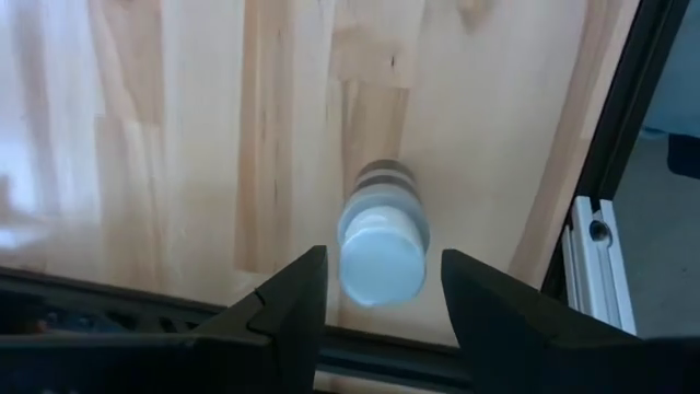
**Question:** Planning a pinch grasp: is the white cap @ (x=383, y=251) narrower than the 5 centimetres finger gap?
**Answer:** yep

